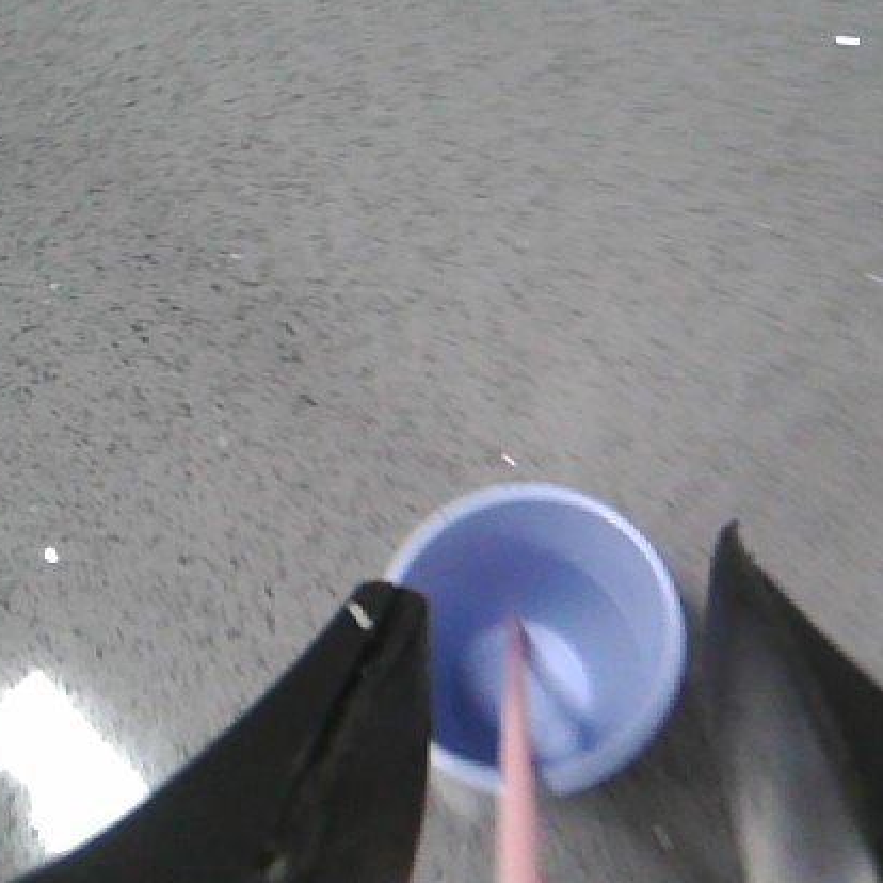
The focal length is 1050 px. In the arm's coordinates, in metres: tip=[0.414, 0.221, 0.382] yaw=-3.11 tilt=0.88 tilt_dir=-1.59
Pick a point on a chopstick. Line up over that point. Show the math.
Chopstick: pixel (517, 751)
Going straight down, the gripper lands at: (538, 791)
Gap right in the image ≈ -0.004 m
Gap up in the image ≈ 0.011 m
Image right, in the arm's axes = (cos(yaw), sin(yaw)) = (cos(-3.11), sin(-3.11)) = (-1.000, -0.032)
Image up, in the arm's axes = (-sin(yaw), cos(yaw)) = (0.032, -1.000)
Move = gap right × image right + gap up × image up = -0.004 × (-1.000, -0.032) + 0.011 × (0.032, -1.000) = (0.004, -0.011) m
Target = tip + move = (0.414, 0.221) + (0.004, -0.011) = (0.418, 0.210) m
Distance to move = √(0.004² + (-0.011)²) = 0.012 m
Lined up before moving (within 0.02 m)? 0.012 < 0.02, so yes
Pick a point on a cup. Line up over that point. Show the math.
Cup: pixel (619, 555)
Going straight down, the gripper lands at: (538, 791)
Gap right in the image ≈ 0.025 m
Gap up in the image ≈ 0.068 m
Image right, in the arm's axes = (cos(yaw), sin(yaw)) = (cos(-3.11), sin(-3.11)) = (-1.000, -0.032)
Image up, in the arm's axes = (-sin(yaw), cos(yaw)) = (0.032, -1.000)
Move = gap right × image right + gap up × image up = 0.025 × (-1.000, -0.032) + 0.068 × (0.032, -1.000) = (-0.023, -0.069) m
Target = tip + move = (0.414, 0.221) + (-0.023, -0.069) = (0.391, 0.152) m
Distance to move = √((-0.023)² + (-0.069)²) = 0.073 m
Lined up before moving (within 0.02 m)? 0.073 ≥ 0.02, so no
